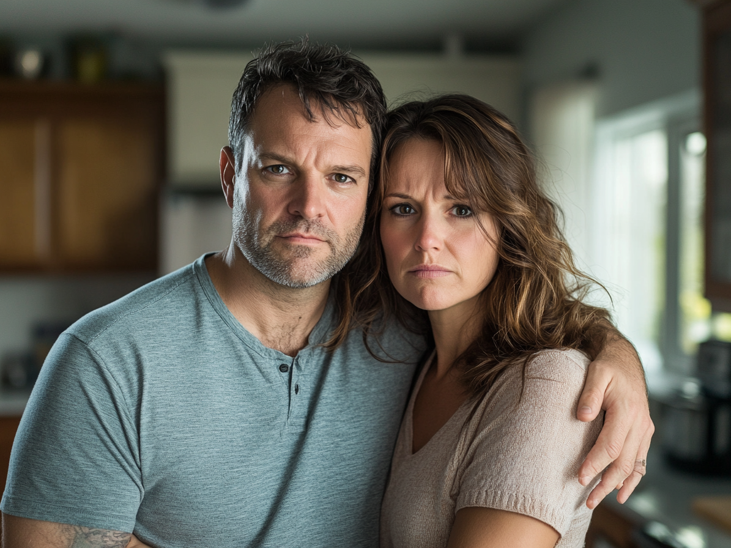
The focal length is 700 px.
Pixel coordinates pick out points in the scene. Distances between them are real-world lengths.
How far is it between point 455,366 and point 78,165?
3432 millimetres

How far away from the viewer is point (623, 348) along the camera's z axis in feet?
4.02

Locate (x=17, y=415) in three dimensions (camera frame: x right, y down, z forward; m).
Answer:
(-1.85, 0.75, 3.70)

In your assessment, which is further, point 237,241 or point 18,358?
point 18,358

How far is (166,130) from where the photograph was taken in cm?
418

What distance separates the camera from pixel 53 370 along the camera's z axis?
3.73 ft

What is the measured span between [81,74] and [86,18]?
13.8 inches

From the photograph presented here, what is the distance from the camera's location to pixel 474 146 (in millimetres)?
1237

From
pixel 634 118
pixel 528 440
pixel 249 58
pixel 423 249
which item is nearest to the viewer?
pixel 528 440

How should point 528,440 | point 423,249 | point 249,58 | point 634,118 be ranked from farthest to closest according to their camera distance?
1. point 249,58
2. point 634,118
3. point 423,249
4. point 528,440

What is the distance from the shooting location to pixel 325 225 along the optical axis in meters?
1.24

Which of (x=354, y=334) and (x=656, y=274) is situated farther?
(x=656, y=274)

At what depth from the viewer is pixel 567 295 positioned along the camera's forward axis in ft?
4.41

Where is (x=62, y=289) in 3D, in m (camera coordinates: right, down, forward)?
(-1.94, 0.10, 4.44)

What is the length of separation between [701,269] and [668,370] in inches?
30.2

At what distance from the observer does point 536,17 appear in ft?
12.8

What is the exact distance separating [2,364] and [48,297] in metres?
0.49

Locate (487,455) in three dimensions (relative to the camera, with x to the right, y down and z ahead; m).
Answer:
(0.19, 0.28, 1.06)

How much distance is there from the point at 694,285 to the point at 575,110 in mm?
1123

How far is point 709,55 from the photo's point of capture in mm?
2198

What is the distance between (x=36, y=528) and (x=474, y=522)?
2.26 feet

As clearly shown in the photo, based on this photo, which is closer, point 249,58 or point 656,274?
point 656,274

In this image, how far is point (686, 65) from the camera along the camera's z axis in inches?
102
